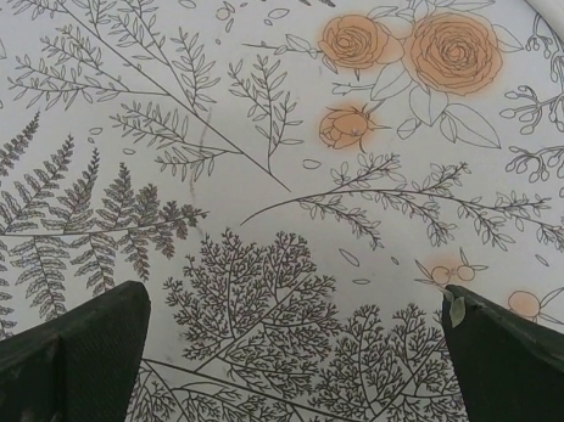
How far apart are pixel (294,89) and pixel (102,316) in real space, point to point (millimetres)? 121
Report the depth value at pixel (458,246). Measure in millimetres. 173
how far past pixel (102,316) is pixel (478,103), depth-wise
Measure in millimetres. 76
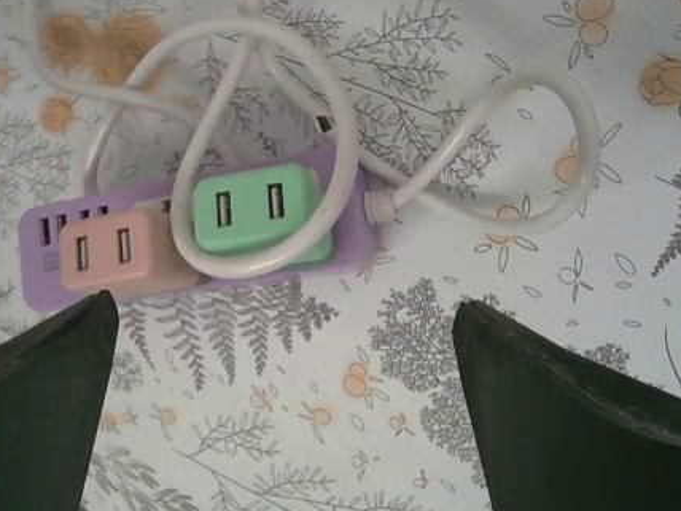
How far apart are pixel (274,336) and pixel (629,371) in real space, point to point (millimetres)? 153
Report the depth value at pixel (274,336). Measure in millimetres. 305
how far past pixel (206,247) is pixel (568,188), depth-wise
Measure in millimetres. 45
